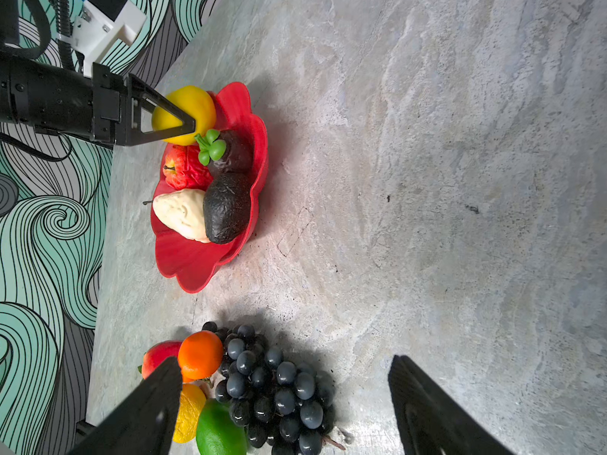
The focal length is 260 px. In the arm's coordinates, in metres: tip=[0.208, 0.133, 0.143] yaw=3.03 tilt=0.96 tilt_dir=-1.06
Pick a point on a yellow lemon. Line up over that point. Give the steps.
Yellow lemon: at (194, 102)
Where the gripper would land: (397, 331)
Gap right in the image ≈ -0.181 m
Gap up in the image ≈ 0.235 m
Image right, in the arm's axes = (cos(yaw), sin(yaw)) = (cos(3.03), sin(3.03)) = (-0.994, 0.111)
Image up, in the arm's axes = (-sin(yaw), cos(yaw)) = (-0.111, -0.994)
Move = gap right × image right + gap up × image up = -0.181 × (-0.994, 0.111) + 0.235 × (-0.111, -0.994) = (0.154, -0.254) m
Goal = tip + move = (0.208, 0.133) + (0.154, -0.254) = (0.362, -0.121) m
Length of the move = √(0.154² + (-0.254)²) = 0.297 m
Already lined up (within 0.02 m)? 0.297 ≥ 0.02, so no
